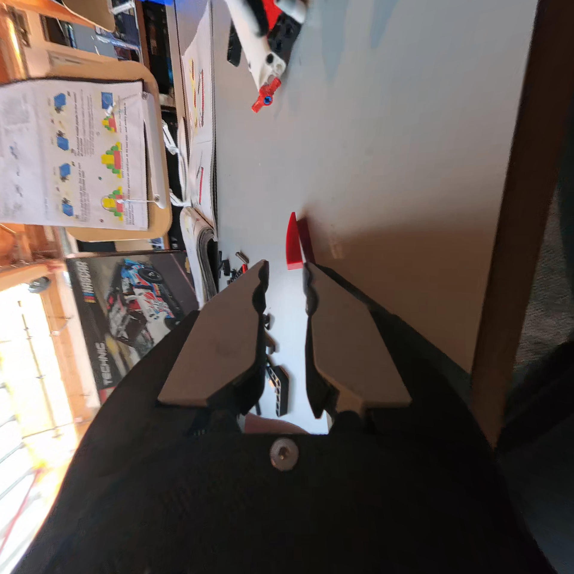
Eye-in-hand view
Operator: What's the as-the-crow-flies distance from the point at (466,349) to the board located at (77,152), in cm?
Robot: Best guess: 71 cm.
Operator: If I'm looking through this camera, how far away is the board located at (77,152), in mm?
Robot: The camera is 498 mm from the board located at (77,152).
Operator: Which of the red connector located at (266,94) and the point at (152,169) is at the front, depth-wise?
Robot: The red connector located at (266,94) is nearer.
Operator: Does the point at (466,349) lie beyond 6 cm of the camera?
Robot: Yep.
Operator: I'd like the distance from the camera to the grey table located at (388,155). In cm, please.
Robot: The grey table located at (388,155) sits about 9 cm away.
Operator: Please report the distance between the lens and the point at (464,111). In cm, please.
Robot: Maybe 7 cm.
